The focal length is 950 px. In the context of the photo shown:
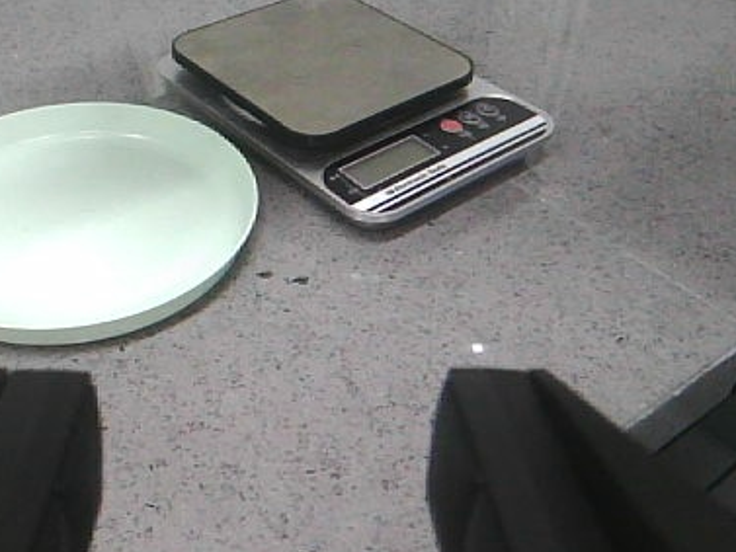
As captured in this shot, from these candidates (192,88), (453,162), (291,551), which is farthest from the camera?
(192,88)

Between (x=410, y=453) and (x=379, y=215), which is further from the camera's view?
(x=379, y=215)

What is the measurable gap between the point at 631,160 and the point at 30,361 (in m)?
0.34

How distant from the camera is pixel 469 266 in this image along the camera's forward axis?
0.47m

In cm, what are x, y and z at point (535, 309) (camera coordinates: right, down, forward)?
(7.6, 1.5, 45.0)

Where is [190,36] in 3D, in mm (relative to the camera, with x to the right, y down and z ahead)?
(-105, -143, 557)

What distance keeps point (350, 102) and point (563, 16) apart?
0.25m

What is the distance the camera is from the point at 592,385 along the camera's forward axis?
416 millimetres

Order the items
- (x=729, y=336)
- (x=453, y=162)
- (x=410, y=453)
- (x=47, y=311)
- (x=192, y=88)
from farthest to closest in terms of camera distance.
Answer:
1. (x=192, y=88)
2. (x=453, y=162)
3. (x=729, y=336)
4. (x=47, y=311)
5. (x=410, y=453)

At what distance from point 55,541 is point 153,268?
362 mm

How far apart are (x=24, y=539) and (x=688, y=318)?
0.41 meters

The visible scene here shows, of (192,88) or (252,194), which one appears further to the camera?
(192,88)

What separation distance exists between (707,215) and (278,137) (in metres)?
0.23

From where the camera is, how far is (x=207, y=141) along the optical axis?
0.50m

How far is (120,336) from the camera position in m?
0.41

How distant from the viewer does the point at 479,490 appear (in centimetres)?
9.7

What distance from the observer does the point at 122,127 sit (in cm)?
52.2

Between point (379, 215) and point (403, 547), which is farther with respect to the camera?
point (379, 215)

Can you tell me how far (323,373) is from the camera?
409 mm

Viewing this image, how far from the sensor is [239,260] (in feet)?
1.50

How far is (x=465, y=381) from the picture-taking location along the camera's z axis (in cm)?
11.0

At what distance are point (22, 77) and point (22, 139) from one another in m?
0.10

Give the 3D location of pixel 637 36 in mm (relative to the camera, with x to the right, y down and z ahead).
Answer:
(182, -164, 669)
